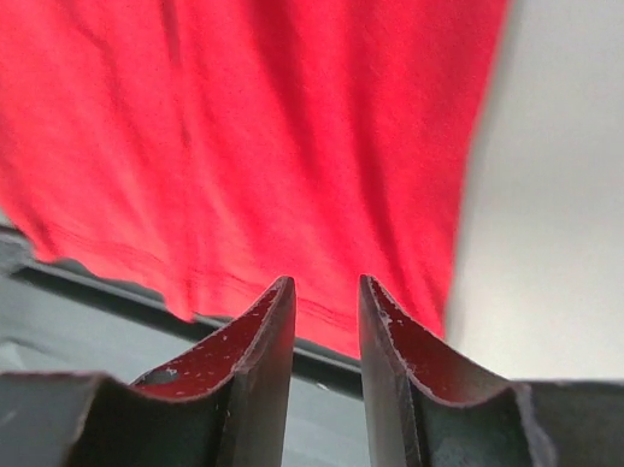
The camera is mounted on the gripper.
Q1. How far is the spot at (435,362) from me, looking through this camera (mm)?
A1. Close to 80 millimetres.

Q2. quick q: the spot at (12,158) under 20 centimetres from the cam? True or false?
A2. False

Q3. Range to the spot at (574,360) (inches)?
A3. The camera is 7.7 inches from the spot at (574,360).

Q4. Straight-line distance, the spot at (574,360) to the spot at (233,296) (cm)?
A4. Around 15.6 centimetres.

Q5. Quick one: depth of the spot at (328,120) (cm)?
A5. About 16.7 centimetres from the camera.

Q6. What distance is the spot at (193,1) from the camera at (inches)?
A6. Approximately 6.3 inches.

